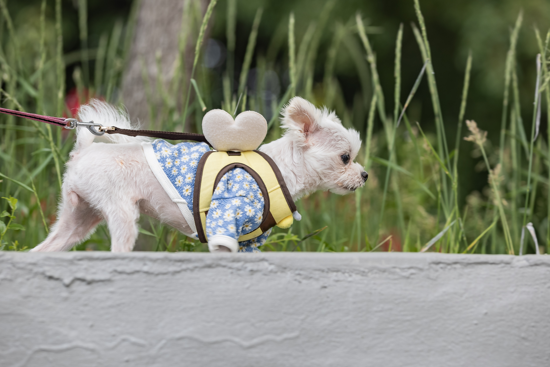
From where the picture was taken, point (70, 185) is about 26.6 in away.
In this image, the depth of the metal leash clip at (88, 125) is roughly 27.5 in.
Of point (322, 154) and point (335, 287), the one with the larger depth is point (322, 154).
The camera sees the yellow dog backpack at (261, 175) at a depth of 27.0 in.
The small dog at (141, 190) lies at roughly 26.5 in from the camera.
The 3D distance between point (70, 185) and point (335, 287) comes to 11.6 in.
